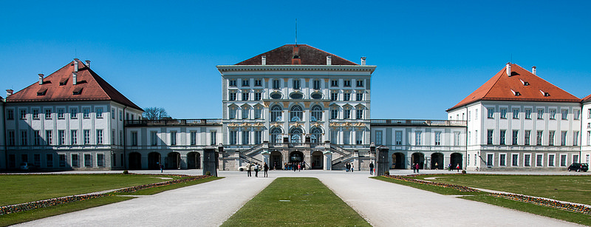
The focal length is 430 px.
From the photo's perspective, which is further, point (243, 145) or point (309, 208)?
point (243, 145)

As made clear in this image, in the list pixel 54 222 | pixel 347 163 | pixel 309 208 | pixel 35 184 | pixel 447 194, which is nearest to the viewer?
pixel 54 222

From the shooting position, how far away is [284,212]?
13.4 m

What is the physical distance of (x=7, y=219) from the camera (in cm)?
1203

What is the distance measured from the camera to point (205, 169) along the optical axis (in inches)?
1563

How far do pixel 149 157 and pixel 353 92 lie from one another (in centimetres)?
3244

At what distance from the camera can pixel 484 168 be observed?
58.0 meters

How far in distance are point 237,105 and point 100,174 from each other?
2451 centimetres

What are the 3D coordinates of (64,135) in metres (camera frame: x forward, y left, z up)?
(60.31, 32.45, -3.11)

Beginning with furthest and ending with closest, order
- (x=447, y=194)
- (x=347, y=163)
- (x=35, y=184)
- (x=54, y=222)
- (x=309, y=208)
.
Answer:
(x=347, y=163)
(x=35, y=184)
(x=447, y=194)
(x=309, y=208)
(x=54, y=222)

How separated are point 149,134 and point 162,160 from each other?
436cm

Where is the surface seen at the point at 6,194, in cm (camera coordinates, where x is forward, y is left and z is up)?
(2047, 1380, -384)

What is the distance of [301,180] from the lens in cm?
3198

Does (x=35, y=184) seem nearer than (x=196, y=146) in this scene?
Yes

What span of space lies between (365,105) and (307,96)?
28.5ft

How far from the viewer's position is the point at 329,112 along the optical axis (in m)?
63.7

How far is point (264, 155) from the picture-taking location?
56906mm

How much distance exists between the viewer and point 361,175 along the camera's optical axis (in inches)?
1626

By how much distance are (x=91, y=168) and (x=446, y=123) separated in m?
51.6

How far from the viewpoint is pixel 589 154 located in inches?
2221

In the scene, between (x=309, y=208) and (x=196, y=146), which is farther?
(x=196, y=146)

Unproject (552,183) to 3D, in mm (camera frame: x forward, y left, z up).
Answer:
(28953, -17321, -4735)

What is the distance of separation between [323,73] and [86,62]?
37.0 meters
